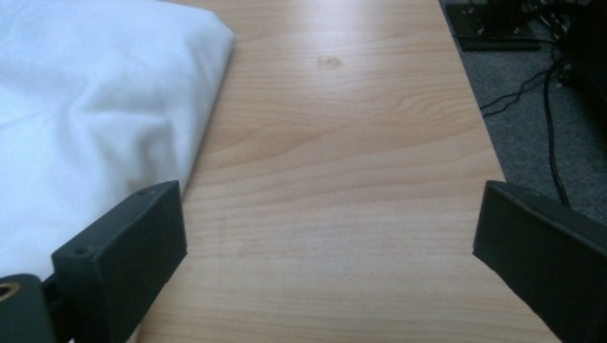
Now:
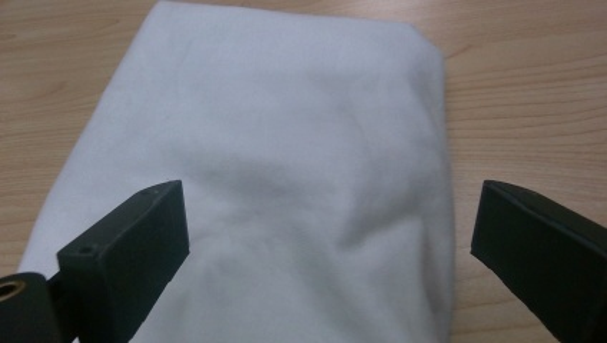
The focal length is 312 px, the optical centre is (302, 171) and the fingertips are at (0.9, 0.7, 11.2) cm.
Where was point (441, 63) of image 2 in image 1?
[231, 40]
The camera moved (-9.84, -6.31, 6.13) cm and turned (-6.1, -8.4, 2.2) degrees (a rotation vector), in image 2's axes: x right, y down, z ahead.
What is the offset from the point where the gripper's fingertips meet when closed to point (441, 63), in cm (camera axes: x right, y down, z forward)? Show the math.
Match in image 1: (231, 40)
Lens distortion: small
Corrected for the turn = (231, 40) rotated by (6.1, 8.4, -2.2) degrees = (270, 5)
Disparity in x = 270 - 441 = -171 px
Pixels from centre = 270 - 302 = -32 px
Depth = (focal length * move right - pixels from centre * move ahead) / disparity = (312 * (-9.84) - (-32) * 6.13) / (-171) = (-3070.08 - (-196.16)) / (-171) = -2873.92 / (-171) = 16.8 cm
Right of the camera = (x - centre x) * depth / focal length = (441 - 302) * 16.8 / 312 = 7.5 cm
Down from the camera = (y - centre y) * depth / focal length = (63 - 171) * 16.8 / 312 = -5.8 cm
Offset = (right, down, depth) - fingertips = (7.5, -5.8, 16.8) - (0.9, 0.7, 11.2) = (6.6, -6.5, 5.6) cm
Between the fingers? no
